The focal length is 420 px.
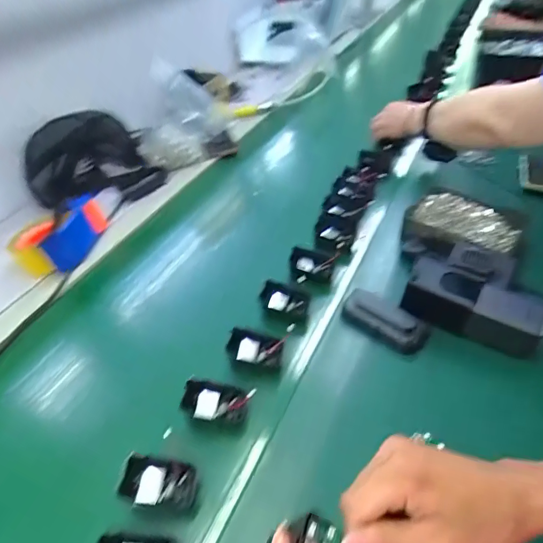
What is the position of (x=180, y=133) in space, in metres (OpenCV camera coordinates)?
(-0.206, -0.313, 0.950)

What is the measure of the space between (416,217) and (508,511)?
475 mm

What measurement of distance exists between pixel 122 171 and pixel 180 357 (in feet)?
1.849

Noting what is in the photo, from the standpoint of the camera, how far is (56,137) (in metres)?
0.792

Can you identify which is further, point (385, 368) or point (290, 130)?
point (290, 130)

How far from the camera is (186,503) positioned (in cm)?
39.2

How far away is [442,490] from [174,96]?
2.916 ft

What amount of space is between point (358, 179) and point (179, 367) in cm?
76.1

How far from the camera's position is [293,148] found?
1.672 metres

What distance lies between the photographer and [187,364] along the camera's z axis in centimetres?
124.0

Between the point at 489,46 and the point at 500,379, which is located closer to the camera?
the point at 500,379

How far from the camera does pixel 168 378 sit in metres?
1.197

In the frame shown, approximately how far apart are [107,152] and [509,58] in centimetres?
121.4

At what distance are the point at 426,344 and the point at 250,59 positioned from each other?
4.511 ft

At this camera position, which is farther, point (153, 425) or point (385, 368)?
point (153, 425)

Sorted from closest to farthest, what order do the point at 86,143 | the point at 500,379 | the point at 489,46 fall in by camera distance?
the point at 500,379 < the point at 86,143 < the point at 489,46

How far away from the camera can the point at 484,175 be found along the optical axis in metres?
0.838

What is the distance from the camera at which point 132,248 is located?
100.0 cm

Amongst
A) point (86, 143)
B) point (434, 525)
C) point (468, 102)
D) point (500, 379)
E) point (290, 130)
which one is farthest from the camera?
point (290, 130)

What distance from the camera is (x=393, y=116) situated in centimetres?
82.7

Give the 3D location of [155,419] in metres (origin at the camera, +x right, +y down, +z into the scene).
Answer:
(-0.323, 0.410, 1.170)

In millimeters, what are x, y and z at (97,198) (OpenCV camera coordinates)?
(-316, -133, 765)

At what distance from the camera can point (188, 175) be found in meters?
0.950
